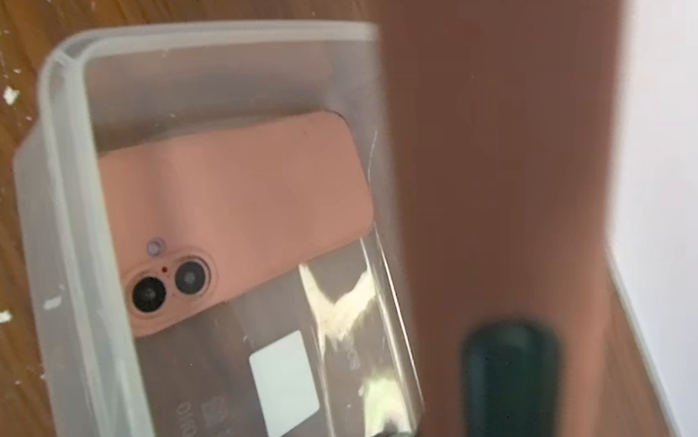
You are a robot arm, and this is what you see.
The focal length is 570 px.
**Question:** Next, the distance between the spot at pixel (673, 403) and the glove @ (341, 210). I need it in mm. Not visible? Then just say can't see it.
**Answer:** can't see it

